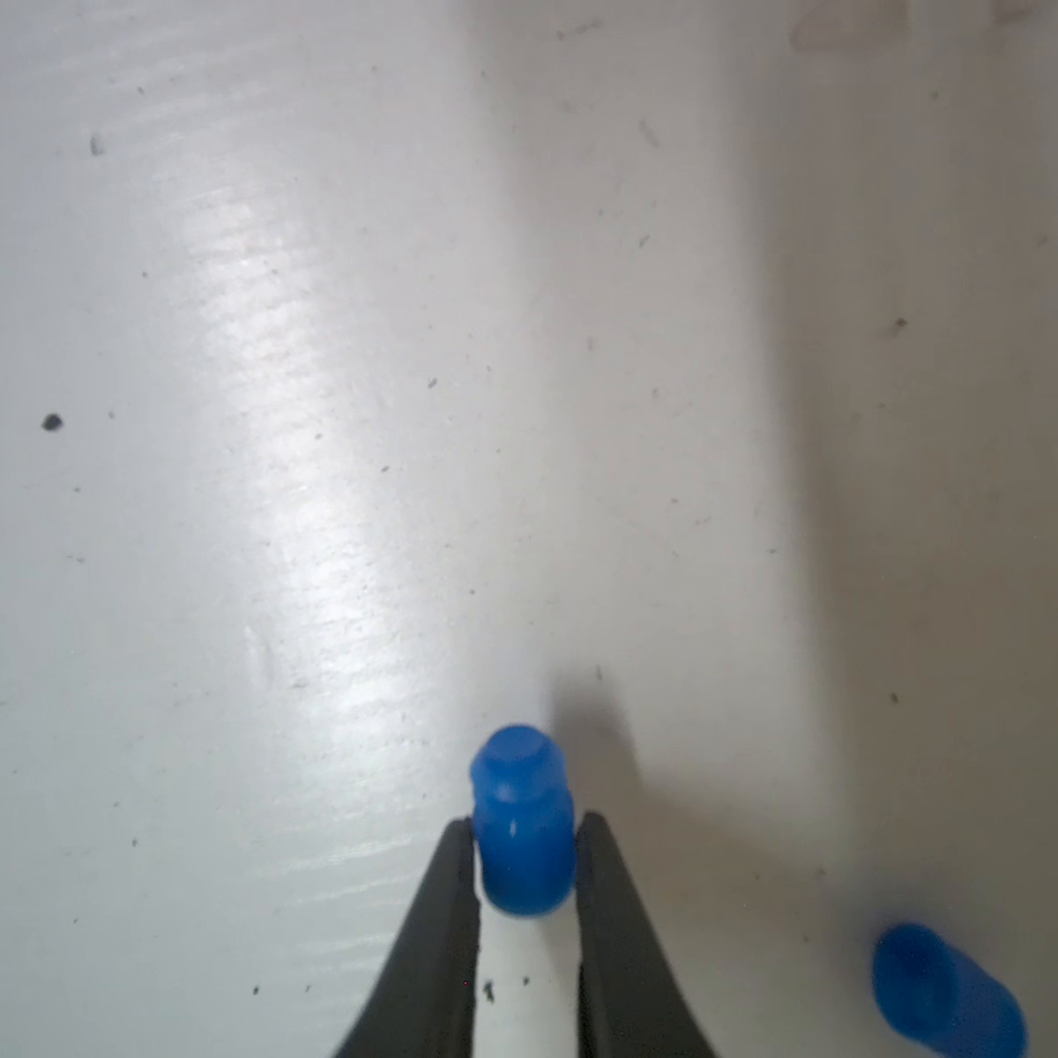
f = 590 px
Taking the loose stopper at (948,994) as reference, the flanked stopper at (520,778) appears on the left side in the photo.
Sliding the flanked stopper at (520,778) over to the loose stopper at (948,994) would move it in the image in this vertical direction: down.
